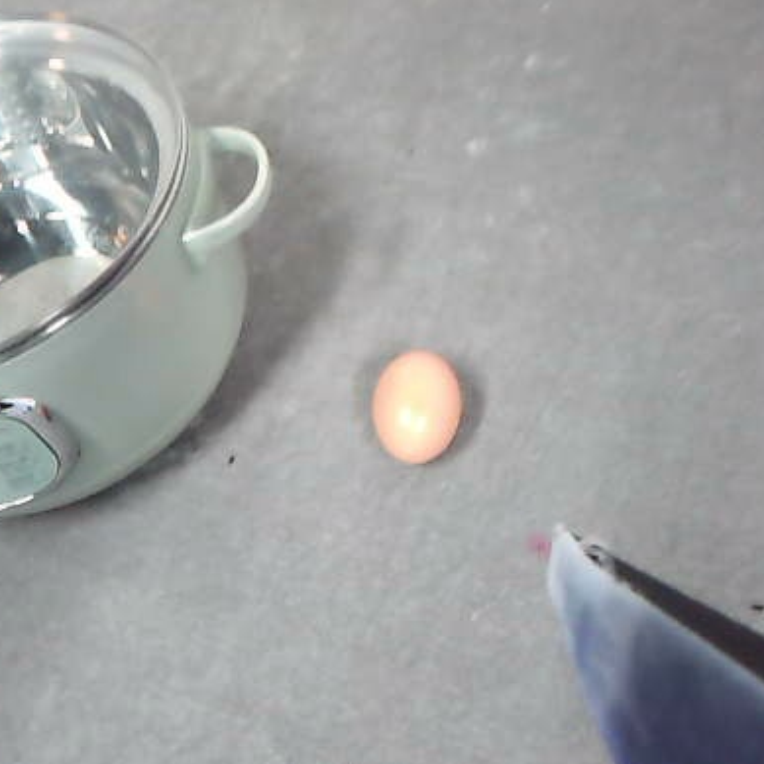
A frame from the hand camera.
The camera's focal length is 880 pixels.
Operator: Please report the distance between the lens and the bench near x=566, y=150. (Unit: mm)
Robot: 529 millimeters
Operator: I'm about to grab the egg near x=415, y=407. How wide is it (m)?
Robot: 0.045 meters
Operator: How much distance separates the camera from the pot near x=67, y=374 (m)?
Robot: 0.372 meters
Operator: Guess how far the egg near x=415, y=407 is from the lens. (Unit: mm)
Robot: 415 millimeters
